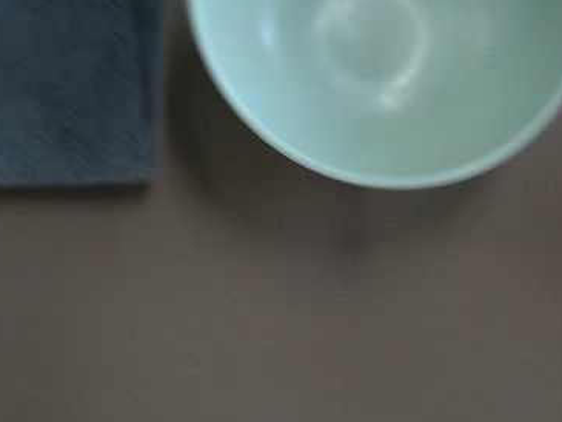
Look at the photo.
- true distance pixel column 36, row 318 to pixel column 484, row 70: 0.19 m.
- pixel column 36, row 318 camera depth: 0.27 m.
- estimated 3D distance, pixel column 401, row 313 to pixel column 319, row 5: 0.12 m.
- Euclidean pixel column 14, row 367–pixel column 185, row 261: 0.07 m.
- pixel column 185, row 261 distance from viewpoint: 0.28 m.
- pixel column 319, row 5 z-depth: 0.27 m.
